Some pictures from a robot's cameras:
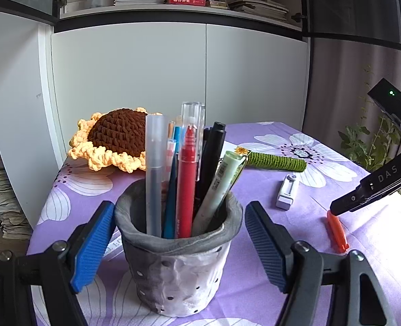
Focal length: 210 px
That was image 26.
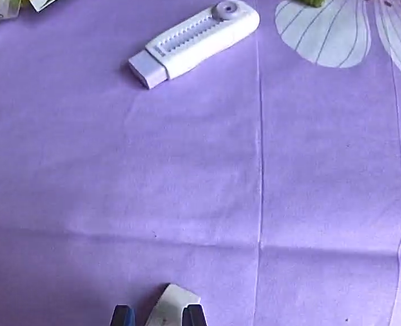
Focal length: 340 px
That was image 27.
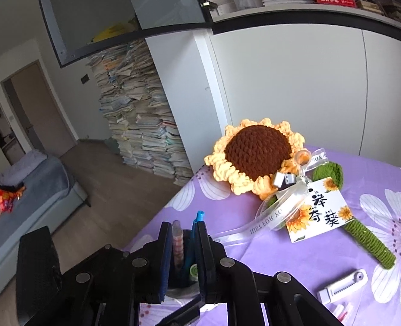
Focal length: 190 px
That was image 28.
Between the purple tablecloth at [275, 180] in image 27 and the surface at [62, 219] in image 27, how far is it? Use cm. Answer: 10.3
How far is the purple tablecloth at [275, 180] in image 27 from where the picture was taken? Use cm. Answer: 15.7
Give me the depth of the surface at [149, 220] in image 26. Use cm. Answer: 11.5
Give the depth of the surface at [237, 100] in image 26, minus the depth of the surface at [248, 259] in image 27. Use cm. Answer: 62.9
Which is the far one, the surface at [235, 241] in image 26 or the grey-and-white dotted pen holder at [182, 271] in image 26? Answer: surface at [235, 241] in image 26
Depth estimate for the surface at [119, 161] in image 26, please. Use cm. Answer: 28.0
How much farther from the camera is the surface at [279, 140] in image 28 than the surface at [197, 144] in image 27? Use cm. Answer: 15.8
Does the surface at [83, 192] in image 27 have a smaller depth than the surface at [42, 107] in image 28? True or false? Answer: True.
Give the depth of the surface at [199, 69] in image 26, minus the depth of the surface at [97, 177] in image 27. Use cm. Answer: 50.1
